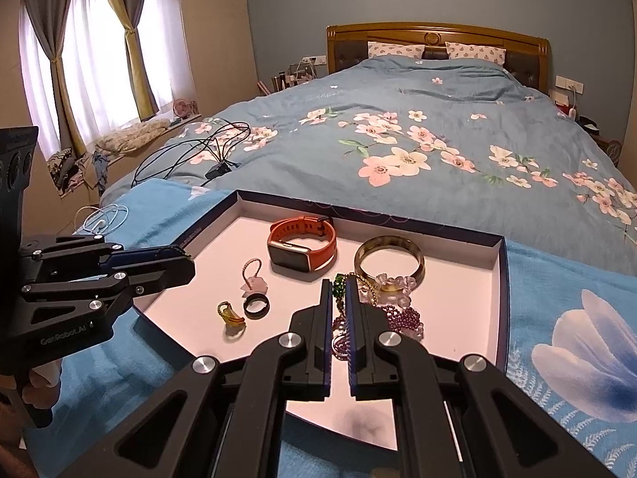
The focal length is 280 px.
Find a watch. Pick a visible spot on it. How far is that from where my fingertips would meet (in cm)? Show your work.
Where the fingertips would meet: pixel (338, 295), depth ≈ 12.9 cm
Watch: pixel (291, 256), depth ≈ 23.7 cm
Ahead = object depth − fingertip depth = 23.7 − 12.9 = 10.8 cm
Right of the fingertips ≈ -4.1 cm
Down from the fingertips ≈ -0.5 cm
Total distance = √(ahead² + right² + down²) = √(10.8² + (-4.1)² + (-0.5)²) = 11.6 cm
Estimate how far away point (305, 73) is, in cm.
232.5
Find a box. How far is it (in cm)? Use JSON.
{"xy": [460, 300], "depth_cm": 20.1}
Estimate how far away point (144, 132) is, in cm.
174.2
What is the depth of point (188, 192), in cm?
39.8
